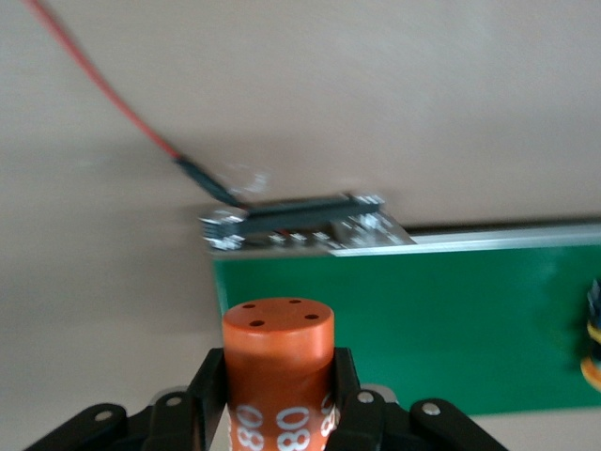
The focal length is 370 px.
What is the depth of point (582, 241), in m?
0.24
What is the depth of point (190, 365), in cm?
34.5
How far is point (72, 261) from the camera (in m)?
0.30
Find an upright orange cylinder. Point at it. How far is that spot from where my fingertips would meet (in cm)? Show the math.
Where the fingertips would meet: pixel (280, 367), depth: about 16.4 cm
Upright orange cylinder: pixel (279, 377), depth: about 12.4 cm
Ahead = object depth - fingertip depth = 12.4 - 16.4 = -4.0 cm
Right of the fingertips: about 0.2 cm
Down from the fingertips: about -1.2 cm
Distance = sqrt(ahead^2 + right^2 + down^2) = sqrt((-4.0)^2 + 0.2^2 + (-1.2)^2) = 4.2 cm
